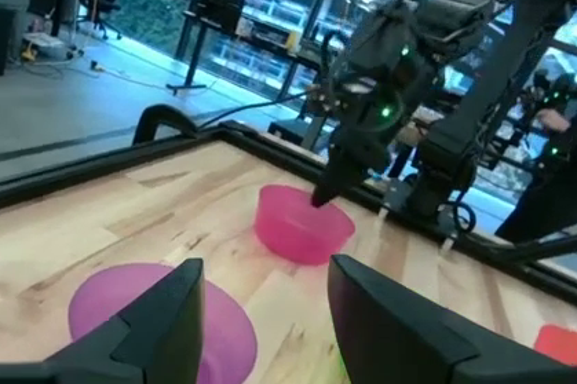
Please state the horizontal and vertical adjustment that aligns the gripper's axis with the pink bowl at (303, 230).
right 7.5 centimetres and down 14.0 centimetres
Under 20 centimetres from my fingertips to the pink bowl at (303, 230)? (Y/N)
N
